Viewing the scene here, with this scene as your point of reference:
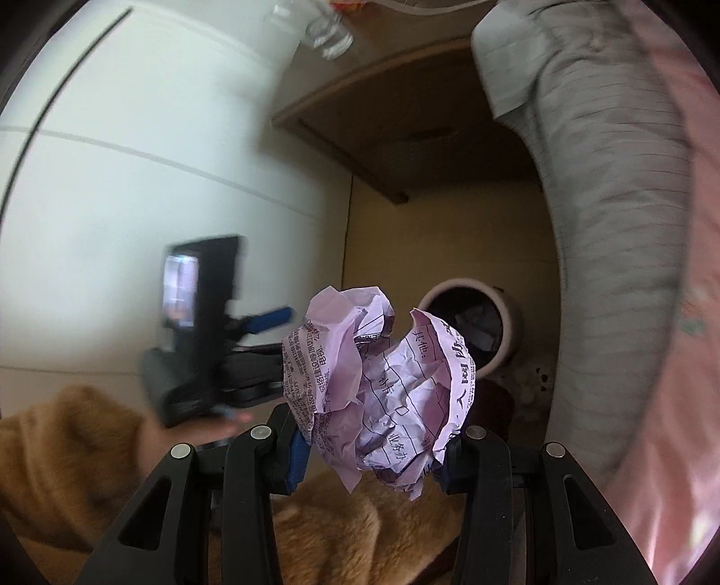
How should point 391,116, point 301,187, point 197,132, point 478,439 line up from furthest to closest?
point 301,187 → point 197,132 → point 391,116 → point 478,439

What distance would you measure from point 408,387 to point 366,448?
2.4cm

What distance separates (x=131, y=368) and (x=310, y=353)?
0.570m

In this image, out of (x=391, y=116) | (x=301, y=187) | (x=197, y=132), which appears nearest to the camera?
(x=391, y=116)

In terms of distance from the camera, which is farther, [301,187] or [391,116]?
[301,187]

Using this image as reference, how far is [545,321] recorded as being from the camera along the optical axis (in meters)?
0.518

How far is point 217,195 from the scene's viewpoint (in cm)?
55.2

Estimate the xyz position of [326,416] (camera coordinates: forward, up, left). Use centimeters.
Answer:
(8.2, -3.4, 1.2)

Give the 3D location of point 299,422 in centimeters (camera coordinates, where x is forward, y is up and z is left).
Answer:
(8.3, -3.7, 2.1)

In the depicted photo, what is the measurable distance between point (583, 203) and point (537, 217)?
0.481 m

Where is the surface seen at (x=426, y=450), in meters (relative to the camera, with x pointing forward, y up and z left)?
(0.073, -0.042, -0.019)

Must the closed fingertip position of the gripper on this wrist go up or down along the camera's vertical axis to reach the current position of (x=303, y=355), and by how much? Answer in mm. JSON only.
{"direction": "up", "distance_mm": 22}

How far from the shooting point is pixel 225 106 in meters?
0.514

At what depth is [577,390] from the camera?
0.515 ft

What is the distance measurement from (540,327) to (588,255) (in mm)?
446

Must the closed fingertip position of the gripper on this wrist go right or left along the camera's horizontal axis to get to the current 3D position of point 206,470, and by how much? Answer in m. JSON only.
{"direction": "left", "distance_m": 0.047}

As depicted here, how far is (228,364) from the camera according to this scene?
0.533 feet

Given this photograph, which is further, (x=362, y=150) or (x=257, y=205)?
(x=257, y=205)

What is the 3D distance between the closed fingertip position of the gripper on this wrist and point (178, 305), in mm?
121

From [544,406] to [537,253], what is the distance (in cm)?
34.4

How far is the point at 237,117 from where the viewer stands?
55.2 cm

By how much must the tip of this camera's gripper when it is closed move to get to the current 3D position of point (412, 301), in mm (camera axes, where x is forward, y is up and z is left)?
(584, 57, -128)

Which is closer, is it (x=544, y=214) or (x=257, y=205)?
(x=544, y=214)

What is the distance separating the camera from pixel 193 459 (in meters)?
0.060

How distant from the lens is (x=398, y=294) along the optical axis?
73.7 cm

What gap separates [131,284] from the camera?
1.329ft

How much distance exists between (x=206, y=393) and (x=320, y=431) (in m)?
0.109
